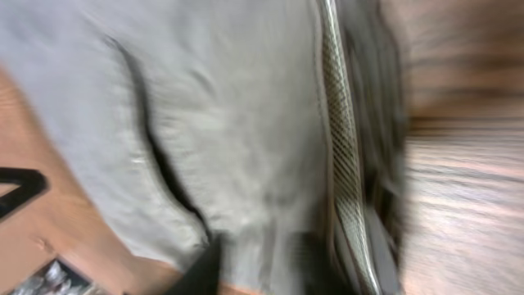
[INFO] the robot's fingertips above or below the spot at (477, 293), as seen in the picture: Above
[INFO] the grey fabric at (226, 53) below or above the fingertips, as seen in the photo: Above
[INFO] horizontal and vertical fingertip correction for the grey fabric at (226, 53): Left 1.5 cm, up 6.0 cm
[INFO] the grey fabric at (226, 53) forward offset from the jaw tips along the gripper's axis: 5.4 cm
